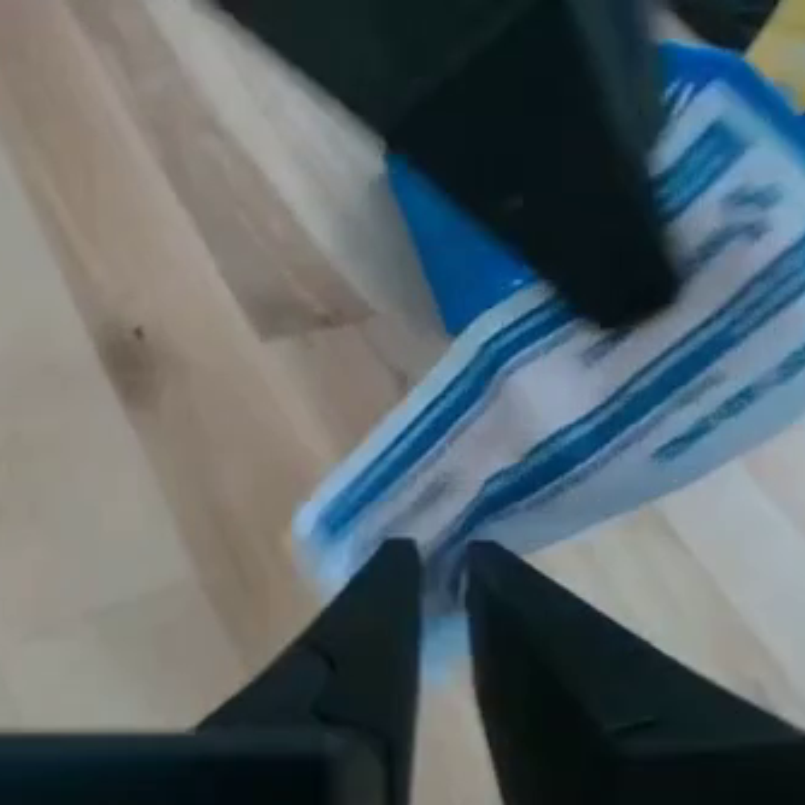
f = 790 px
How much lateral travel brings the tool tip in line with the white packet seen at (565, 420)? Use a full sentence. Centering the tool tip on the white packet seen at (565, 420) calls for a sideways translation of 0.5 in to the right.
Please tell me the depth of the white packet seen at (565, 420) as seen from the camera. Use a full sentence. Seen from the camera, the white packet seen at (565, 420) lies at a depth of 4.0 in.
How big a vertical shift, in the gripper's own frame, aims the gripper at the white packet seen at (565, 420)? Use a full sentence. To bring the jaws onto the white packet seen at (565, 420) vertically in the wrist view, the gripper should travel 0.9 in up.
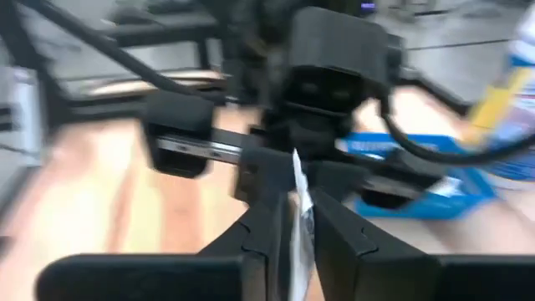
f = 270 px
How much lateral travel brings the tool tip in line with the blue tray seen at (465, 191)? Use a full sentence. Centering the tool tip on the blue tray seen at (465, 191) calls for a sideways translation of 8.2 in to the right.
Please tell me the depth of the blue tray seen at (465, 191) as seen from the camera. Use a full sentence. Seen from the camera, the blue tray seen at (465, 191) lies at a depth of 11.9 in.
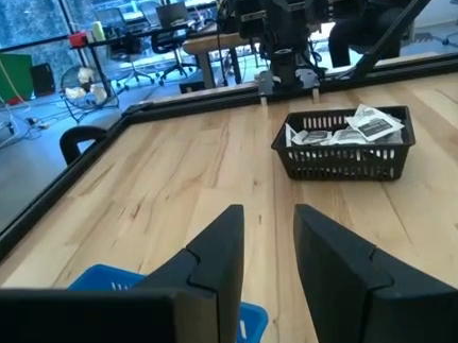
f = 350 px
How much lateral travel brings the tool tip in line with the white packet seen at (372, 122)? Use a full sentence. Centering the tool tip on the white packet seen at (372, 122) calls for a sideways translation of 6.2 in to the right.
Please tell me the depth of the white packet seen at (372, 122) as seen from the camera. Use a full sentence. Seen from the camera, the white packet seen at (372, 122) lies at a depth of 17.1 in.
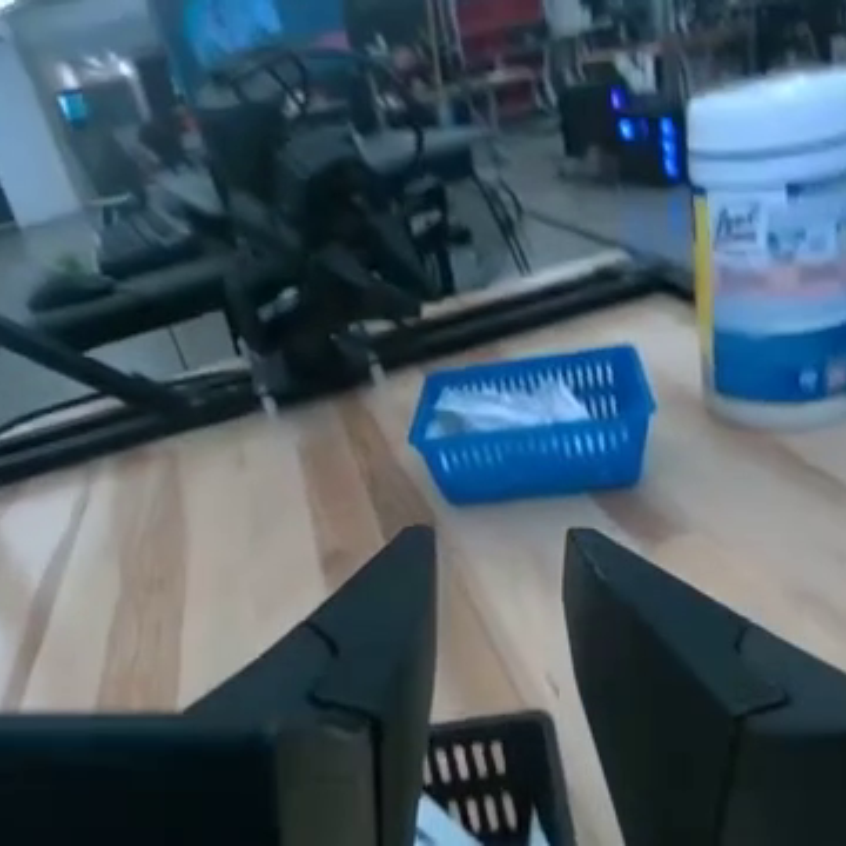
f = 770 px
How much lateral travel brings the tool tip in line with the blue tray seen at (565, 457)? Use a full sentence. Centering the tool tip on the blue tray seen at (565, 457) calls for a sideways translation of 2.7 in to the right.
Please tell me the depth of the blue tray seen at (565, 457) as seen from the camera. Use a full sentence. Seen from the camera, the blue tray seen at (565, 457) lies at a depth of 18.5 in.
